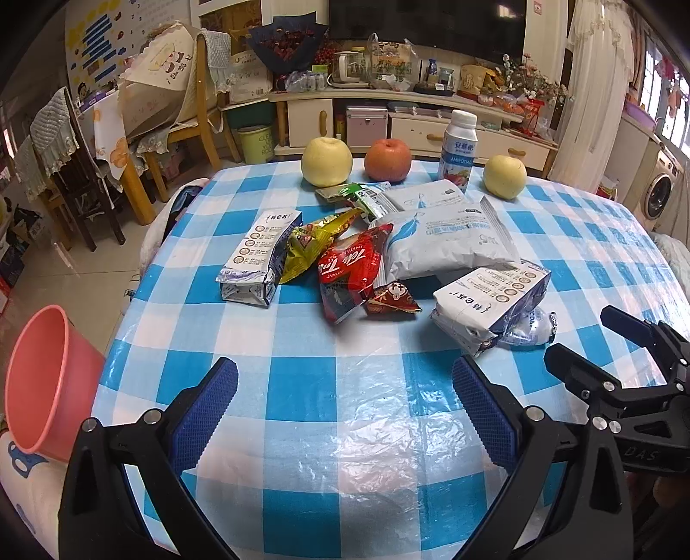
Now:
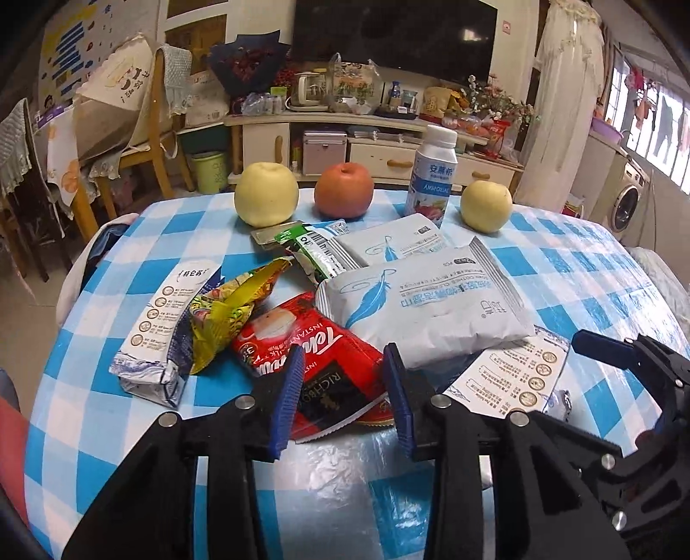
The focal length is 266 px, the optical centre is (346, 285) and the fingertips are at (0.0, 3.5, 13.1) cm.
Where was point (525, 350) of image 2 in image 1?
[512, 270]
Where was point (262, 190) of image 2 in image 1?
[325, 159]
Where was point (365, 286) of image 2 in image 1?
[402, 221]
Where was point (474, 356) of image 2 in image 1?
[473, 269]
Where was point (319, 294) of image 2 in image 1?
[372, 228]
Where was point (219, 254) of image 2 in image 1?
[291, 206]
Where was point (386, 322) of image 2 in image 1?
[415, 242]
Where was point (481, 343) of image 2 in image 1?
[478, 260]
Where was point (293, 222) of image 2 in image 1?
[348, 184]
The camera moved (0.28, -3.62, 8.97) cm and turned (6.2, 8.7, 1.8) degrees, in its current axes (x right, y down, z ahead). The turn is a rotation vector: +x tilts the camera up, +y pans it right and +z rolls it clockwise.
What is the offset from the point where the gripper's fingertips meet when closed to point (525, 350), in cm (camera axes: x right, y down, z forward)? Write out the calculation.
In image 1: (512, 270)
Lens distortion: large, but it mostly cancels out here
Without the rotation = (512, 270) rotated by (-6.2, -8.7, -1.8) degrees = (460, 295)
Parallax in x = 460 - 525 = -65 px
Pixels from centre = 460 - 346 = 114 px
Depth = (focal length · move right - pixels from centre · move ahead) / parallax = (266 · 0.28 - 114 · 8.97) / (-65) = (74.48 - 1022.58) / (-65) = -948.1 / (-65) = 14.6 cm
Right of the camera ≈ 12.0 cm
Down from the camera ≈ 4.4 cm
Offset = (right, down, depth) - fingertips = (12.0, 4.4, 14.6) - (0.0, 3.5, 13.1) = (12.0, 0.9, 1.5) cm
Between the fingers? no
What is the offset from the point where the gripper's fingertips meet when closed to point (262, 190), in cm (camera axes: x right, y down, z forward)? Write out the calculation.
In image 1: (325, 159)
Lens distortion: too large to triangulate
Depth by eye ≈ 26.4 cm
Right of the camera ≈ -9.1 cm
Down from the camera ≈ -10.2 cm
Offset = (right, down, depth) - fingertips = (-9.1, -10.2, 26.4) - (0.0, 3.5, 13.1) = (-9.1, -13.7, 13.3) cm
Between the fingers? no
